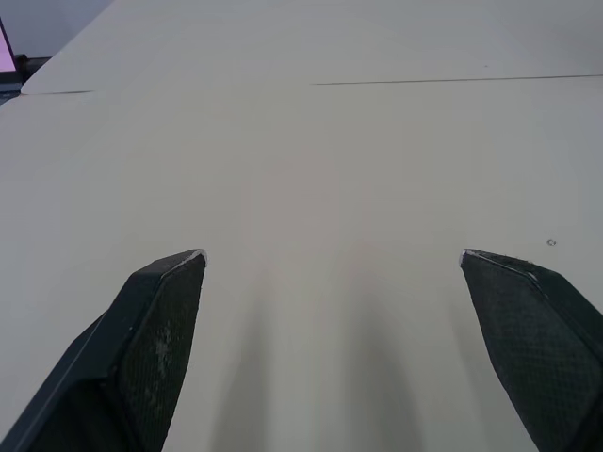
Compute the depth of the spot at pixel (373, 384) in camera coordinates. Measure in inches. approximately 5.0 in
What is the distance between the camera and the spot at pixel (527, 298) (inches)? approximately 2.8 in
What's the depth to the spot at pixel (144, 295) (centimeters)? approximately 6.7 cm
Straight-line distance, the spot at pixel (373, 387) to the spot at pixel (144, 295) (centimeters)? approximately 8.9 cm
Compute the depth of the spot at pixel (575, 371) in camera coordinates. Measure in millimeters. approximately 59 mm
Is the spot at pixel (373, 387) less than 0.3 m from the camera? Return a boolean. true
